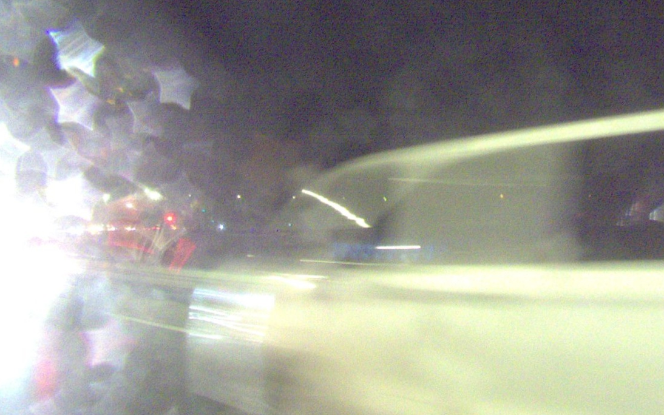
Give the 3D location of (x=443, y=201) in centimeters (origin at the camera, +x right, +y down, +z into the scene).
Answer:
(56, -3, 300)

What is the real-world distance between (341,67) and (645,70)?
1.17 metres

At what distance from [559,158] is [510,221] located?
413mm

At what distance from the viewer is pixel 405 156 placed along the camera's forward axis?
3.00 m

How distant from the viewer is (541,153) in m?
2.71

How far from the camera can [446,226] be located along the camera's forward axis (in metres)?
2.95

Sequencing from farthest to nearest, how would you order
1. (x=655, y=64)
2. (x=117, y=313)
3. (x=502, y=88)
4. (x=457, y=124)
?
1. (x=117, y=313)
2. (x=457, y=124)
3. (x=502, y=88)
4. (x=655, y=64)

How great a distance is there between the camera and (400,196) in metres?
3.08

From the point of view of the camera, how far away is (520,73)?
2.57 metres

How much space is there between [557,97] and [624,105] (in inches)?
10.8

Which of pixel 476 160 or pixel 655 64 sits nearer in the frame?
pixel 655 64

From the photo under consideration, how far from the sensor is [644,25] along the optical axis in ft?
7.33

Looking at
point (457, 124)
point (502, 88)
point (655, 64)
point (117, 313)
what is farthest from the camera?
point (117, 313)

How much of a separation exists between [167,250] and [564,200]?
15147 millimetres

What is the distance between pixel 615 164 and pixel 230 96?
182cm

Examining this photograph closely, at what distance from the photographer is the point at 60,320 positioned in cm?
1022

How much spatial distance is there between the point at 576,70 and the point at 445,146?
2.25ft

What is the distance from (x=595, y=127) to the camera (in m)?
2.58

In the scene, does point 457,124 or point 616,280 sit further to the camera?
point 457,124

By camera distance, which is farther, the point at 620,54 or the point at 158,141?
the point at 158,141

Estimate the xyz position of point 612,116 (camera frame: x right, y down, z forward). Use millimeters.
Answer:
(1190, -373, 2525)

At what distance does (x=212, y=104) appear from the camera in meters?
2.63

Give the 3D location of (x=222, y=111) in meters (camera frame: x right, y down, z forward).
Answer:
(-0.46, -0.39, 2.57)
